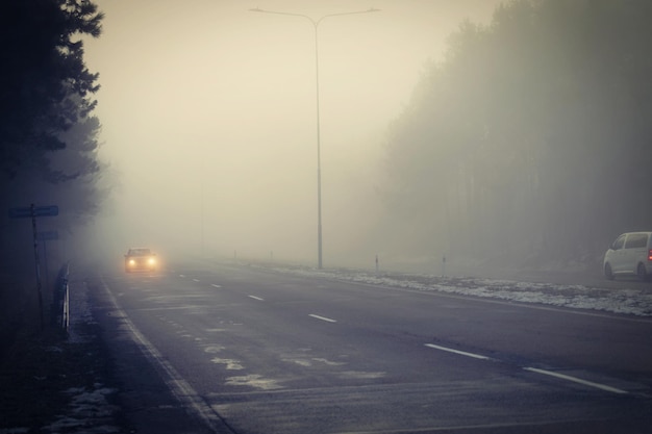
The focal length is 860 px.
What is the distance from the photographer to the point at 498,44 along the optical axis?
52312 mm

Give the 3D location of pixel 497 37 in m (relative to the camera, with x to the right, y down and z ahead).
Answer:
(10.45, -10.92, 52.50)

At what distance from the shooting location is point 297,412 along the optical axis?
9.32m

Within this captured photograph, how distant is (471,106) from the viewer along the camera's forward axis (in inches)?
2203

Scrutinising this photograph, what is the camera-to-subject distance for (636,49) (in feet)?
141

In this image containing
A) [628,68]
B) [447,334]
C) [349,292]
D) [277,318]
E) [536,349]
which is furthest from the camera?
[628,68]

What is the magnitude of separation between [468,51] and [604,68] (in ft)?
41.7

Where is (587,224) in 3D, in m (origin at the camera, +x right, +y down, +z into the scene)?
(14.64, 0.41, 48.12)

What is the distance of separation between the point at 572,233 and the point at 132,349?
38163mm

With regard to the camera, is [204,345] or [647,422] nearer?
[647,422]

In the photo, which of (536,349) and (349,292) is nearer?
(536,349)

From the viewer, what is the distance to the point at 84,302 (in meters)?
29.2

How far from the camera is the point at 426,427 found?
8359 mm

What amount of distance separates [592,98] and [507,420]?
3961 cm

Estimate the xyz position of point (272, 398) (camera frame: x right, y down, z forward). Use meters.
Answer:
(-0.64, 2.16, 10.27)

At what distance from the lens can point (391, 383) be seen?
11047 millimetres

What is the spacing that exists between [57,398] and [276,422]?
3.42 metres

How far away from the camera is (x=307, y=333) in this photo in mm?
17594

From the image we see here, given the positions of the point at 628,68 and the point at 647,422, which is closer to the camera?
the point at 647,422

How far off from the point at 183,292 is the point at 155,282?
8489 millimetres

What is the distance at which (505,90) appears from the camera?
51.5 meters

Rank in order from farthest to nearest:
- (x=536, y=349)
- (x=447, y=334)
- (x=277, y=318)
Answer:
(x=277, y=318), (x=447, y=334), (x=536, y=349)

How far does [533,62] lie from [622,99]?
19.4 ft
